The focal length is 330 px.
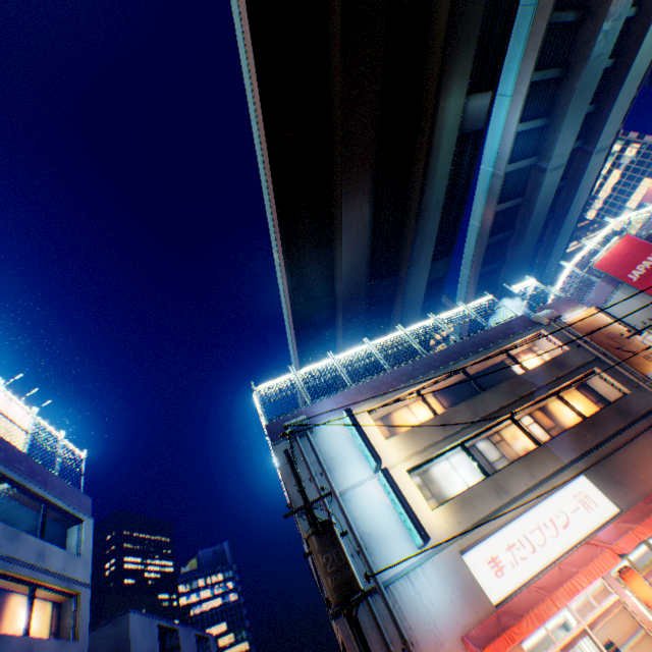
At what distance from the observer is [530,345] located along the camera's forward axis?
1853 centimetres

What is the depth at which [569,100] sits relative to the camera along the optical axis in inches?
959

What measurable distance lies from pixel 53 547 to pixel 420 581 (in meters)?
14.1

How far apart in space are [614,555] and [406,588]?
20.5 ft

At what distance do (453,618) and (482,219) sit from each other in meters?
31.4

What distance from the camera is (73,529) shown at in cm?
1547

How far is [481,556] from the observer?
10.8 metres

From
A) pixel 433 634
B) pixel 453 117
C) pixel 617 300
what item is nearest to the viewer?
pixel 433 634

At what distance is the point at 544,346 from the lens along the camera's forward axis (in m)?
18.2

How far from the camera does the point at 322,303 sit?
96.3 feet

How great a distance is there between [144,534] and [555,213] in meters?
90.0

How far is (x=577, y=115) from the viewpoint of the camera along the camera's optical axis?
998 inches

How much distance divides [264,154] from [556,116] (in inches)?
914

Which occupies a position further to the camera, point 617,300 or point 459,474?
point 617,300

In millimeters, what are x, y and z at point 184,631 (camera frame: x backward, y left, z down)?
(-23609, 10218, 22097)

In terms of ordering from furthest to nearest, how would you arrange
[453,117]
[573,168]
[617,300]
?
[573,168] > [453,117] > [617,300]

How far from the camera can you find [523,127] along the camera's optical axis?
25.6 metres

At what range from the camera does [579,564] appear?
987 centimetres

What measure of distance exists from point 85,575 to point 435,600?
14781mm

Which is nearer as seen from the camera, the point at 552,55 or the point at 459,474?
the point at 459,474

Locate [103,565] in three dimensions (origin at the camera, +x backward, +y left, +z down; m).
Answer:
(-63.53, 43.38, 46.76)

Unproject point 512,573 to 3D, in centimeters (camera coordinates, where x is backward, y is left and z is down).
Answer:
(-1050, -602, 796)

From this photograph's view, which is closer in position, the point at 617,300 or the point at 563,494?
the point at 563,494
